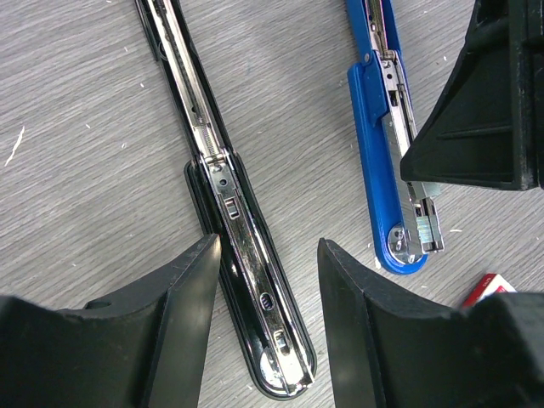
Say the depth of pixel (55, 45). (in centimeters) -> 21.2 centimeters
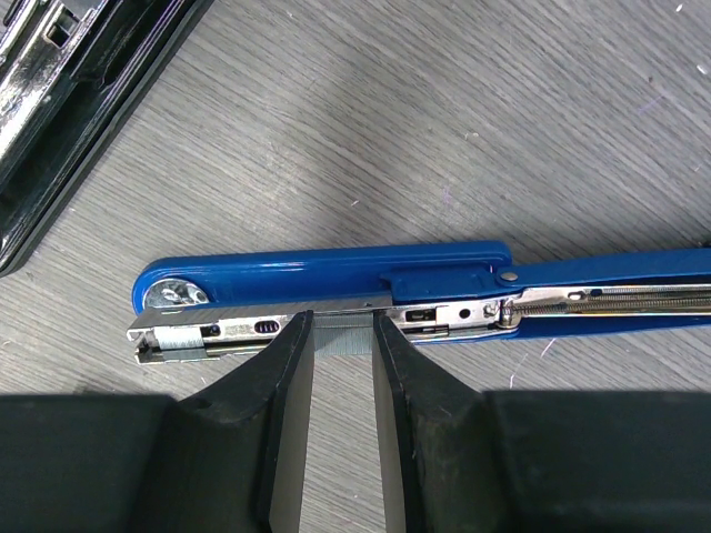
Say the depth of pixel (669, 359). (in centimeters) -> 19.3 centimeters
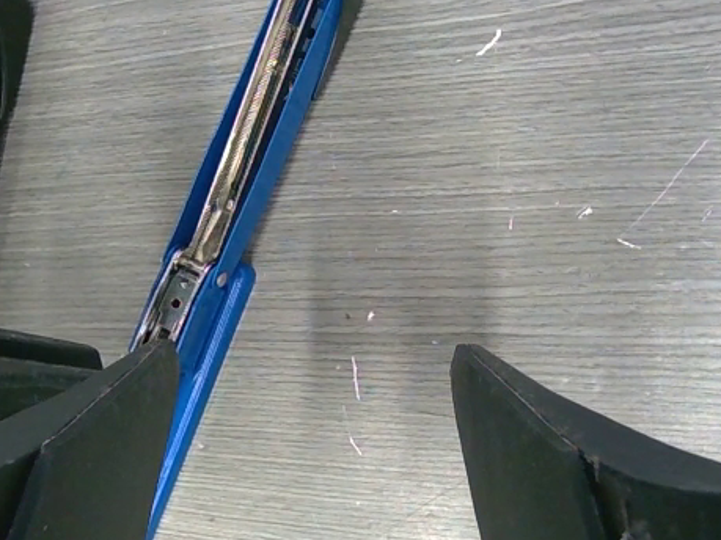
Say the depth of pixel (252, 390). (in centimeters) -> 25.1 centimeters
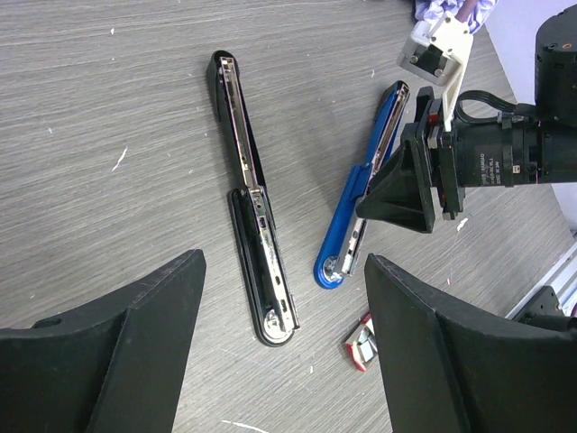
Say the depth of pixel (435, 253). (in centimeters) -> 47.3 centimeters
